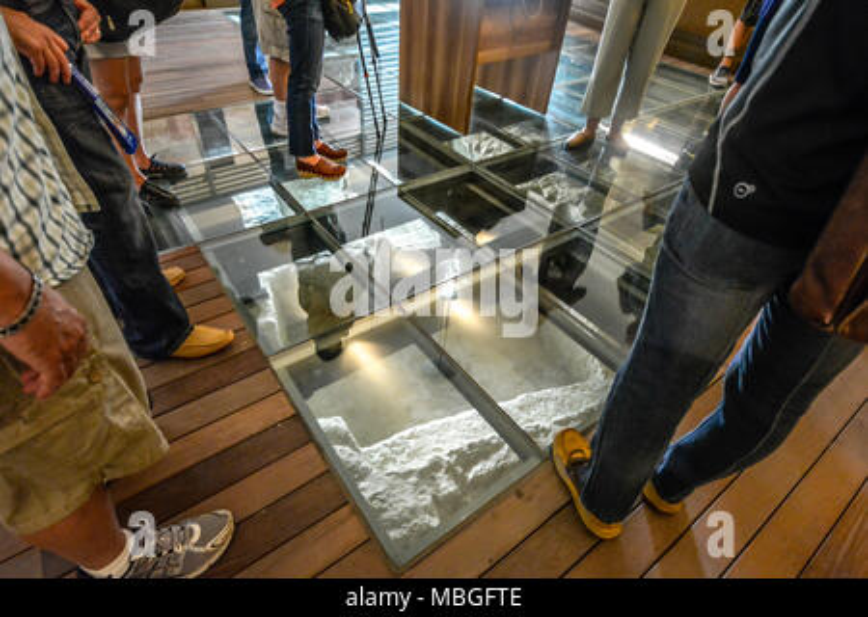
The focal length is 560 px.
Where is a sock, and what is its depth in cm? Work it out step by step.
Pixel: (116, 563)
Endpoints: (101, 577), (132, 533)
Apparent span = √((132 − 101)² + (577 − 533)²) = 54 px
Actual span ≈ 10.5 cm
Depth = focal length × actual span ÷ apparent span = 560 × 10.5 ÷ 54 = 108.9 cm
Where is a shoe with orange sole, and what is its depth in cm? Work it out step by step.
Pixel: (575, 457)
Endpoints: (560, 432), (602, 538)
Apparent span = √((602 − 560)² + (538 − 432)²) = 114 px
Actual span ≈ 29.2 cm
Depth = focal length × actual span ÷ apparent span = 560 × 29.2 ÷ 114 = 143.4 cm
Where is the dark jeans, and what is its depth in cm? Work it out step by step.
Pixel: (114, 216)
Endpoints: (41, 16), (164, 355)
Apparent span = √((164 − 41)² + (355 − 16)²) = 361 px
Actual span ≈ 82.9 cm
Depth = focal length × actual span ÷ apparent span = 560 × 82.9 ÷ 361 = 128.6 cm
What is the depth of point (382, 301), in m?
1.930
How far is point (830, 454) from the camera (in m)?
1.527
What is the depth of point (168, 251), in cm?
196.8
